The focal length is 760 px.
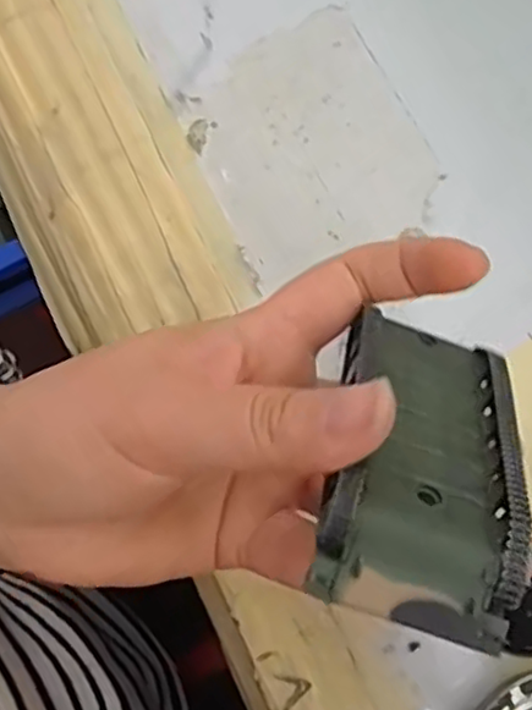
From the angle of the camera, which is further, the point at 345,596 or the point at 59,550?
the point at 59,550

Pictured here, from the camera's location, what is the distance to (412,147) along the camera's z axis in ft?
1.019

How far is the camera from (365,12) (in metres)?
0.322

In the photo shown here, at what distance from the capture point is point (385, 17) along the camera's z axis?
0.322 m

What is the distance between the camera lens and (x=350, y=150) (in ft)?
1.021

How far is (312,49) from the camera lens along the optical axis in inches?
12.56

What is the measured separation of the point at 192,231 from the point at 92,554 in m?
0.146

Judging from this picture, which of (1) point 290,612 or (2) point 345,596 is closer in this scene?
(2) point 345,596

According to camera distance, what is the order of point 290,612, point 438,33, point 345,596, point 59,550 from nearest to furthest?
1. point 345,596
2. point 59,550
3. point 290,612
4. point 438,33

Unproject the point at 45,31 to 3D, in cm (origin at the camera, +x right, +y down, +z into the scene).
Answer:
(-9.1, -13.4, 31.8)

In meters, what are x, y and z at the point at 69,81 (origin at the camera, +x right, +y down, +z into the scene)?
(-0.080, -0.112, 0.314)

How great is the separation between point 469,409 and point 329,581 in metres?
0.067

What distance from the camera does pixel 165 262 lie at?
0.978 ft

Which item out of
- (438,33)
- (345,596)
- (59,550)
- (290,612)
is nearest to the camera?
(345,596)

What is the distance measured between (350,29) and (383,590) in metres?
0.250

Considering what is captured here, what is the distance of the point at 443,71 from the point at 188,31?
10.9cm

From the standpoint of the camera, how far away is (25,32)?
31.8 centimetres

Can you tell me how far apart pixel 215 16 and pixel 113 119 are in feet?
0.213

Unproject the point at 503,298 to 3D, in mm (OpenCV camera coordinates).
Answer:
(95, -22, 299)

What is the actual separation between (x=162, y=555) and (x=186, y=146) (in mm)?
177

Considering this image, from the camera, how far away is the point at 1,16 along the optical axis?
31.9 cm

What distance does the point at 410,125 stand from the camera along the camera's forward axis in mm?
313
